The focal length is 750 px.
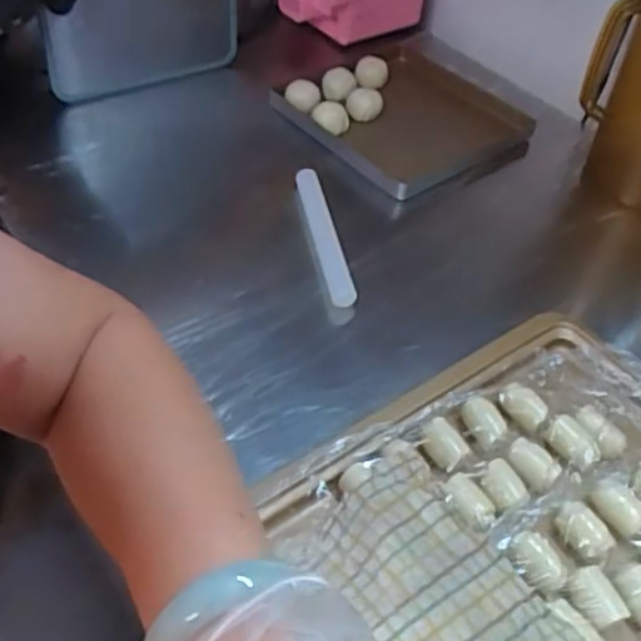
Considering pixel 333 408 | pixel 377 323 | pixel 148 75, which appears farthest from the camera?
pixel 148 75

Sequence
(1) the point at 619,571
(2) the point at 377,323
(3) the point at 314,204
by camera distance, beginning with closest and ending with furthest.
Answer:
(1) the point at 619,571 → (2) the point at 377,323 → (3) the point at 314,204

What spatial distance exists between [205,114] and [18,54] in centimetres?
28.5

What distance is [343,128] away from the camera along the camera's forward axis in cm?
100.0

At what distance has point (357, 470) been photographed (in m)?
0.63

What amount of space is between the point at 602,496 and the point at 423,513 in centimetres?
15.6

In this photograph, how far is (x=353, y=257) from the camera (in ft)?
2.85

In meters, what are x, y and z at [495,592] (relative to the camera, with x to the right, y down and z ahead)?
(0.128, 0.198, 0.572)

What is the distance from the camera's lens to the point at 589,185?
103.3 cm

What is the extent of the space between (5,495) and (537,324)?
116.9 centimetres

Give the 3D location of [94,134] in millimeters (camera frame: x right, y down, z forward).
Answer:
(-331, -273, 1073)

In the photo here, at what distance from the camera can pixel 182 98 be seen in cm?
105.6

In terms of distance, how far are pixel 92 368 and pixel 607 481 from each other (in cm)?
48.5

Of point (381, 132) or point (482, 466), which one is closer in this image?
point (482, 466)

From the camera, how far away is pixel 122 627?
143.1 cm

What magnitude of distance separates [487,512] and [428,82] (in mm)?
729

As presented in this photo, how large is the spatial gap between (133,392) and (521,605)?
0.38 m

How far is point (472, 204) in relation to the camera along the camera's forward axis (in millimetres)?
967

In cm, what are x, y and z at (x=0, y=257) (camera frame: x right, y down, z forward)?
(-13.3, -2.7, 31.1)

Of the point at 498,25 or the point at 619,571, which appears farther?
the point at 498,25

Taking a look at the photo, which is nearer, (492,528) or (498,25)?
(492,528)

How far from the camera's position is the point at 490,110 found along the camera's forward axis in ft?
3.51

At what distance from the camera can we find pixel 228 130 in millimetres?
1065
